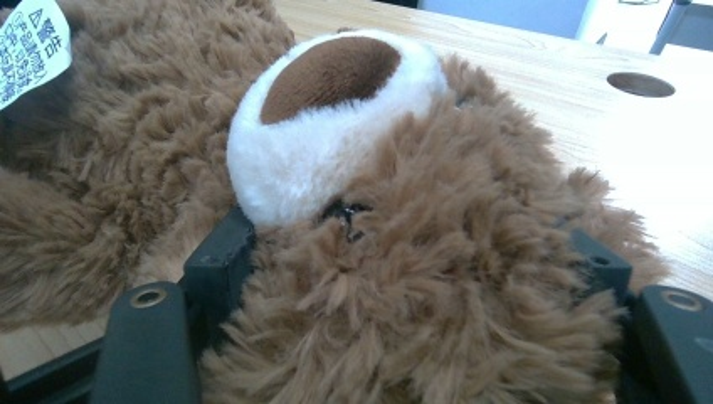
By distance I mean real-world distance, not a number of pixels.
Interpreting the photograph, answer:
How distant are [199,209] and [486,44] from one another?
1.242ft

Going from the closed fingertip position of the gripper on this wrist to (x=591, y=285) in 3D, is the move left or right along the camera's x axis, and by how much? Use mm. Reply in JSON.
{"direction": "right", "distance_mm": 34}

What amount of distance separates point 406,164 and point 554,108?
0.859 ft

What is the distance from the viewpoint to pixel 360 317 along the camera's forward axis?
6.5cm

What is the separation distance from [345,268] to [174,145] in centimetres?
7.9

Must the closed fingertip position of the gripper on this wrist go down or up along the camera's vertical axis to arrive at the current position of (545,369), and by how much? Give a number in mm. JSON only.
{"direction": "down", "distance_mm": 21}

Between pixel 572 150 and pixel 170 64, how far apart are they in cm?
23.7

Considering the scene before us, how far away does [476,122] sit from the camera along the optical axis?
0.078 m

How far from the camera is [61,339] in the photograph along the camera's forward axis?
0.420 ft

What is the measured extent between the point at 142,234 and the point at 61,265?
0.030 m

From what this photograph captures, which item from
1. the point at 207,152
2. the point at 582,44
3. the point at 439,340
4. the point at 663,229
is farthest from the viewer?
the point at 582,44

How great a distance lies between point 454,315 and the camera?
0.064m

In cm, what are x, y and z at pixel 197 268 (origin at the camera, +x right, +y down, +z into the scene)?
(-3.1, 1.3, 7.0)

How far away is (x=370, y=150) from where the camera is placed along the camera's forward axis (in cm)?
7.8

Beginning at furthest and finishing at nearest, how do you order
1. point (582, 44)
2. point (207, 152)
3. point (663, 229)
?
point (582, 44), point (663, 229), point (207, 152)

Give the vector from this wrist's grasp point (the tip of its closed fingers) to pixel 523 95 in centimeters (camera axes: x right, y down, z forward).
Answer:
(13.0, -9.4, 18.7)

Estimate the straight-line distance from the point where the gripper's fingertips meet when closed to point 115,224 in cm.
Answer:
9.0

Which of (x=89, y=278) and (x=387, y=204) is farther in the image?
(x=89, y=278)

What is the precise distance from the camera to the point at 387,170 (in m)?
0.076

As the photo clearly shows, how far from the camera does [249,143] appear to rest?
84mm

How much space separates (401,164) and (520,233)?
0.086 ft

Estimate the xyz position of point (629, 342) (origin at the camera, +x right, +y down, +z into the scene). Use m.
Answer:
(0.049, 0.025, 0.065)

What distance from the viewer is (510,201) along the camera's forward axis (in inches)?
2.78

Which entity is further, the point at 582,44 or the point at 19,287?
the point at 582,44

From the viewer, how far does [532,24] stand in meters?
1.454

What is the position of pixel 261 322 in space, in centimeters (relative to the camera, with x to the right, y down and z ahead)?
(-1.8, 2.3, 6.9)

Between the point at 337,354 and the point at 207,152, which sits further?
the point at 207,152
